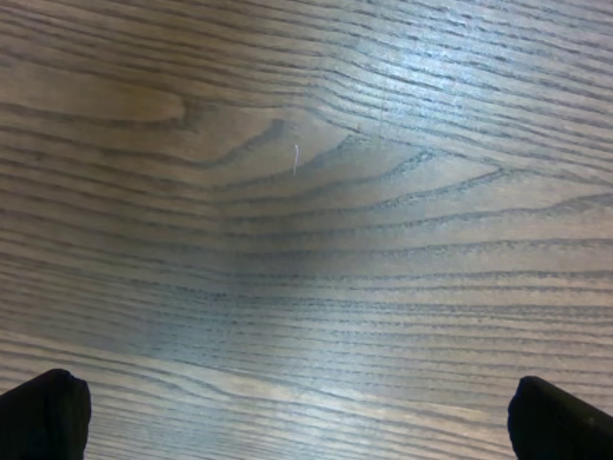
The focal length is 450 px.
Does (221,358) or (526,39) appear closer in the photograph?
(526,39)

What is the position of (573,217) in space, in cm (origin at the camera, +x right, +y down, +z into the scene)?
(11.5, -0.5, 19.5)

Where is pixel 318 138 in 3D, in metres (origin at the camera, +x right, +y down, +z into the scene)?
(0.005, -0.037, 0.182)

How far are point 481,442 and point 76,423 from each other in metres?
0.21

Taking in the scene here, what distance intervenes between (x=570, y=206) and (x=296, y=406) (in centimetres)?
15.6

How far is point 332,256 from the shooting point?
197mm

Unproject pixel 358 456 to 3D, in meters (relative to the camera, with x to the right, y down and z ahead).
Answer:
(0.027, 0.118, 0.232)

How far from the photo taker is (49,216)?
0.19 meters

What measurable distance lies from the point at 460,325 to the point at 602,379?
8.1cm

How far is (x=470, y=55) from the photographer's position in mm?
174

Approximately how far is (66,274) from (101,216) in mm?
33

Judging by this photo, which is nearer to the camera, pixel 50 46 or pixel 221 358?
pixel 50 46

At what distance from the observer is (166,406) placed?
0.718ft

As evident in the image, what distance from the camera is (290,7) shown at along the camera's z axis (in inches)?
6.56

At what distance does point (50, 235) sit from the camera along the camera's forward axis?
0.19 meters

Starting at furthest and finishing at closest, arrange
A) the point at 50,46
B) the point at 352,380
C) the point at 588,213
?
the point at 352,380
the point at 588,213
the point at 50,46

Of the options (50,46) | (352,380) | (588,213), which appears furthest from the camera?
(352,380)

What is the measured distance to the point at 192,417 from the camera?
0.726 ft

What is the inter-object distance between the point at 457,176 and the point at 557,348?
0.332 feet

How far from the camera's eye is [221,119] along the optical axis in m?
0.18

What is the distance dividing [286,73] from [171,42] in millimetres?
45

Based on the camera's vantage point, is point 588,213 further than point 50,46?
Yes

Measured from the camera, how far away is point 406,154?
0.605ft
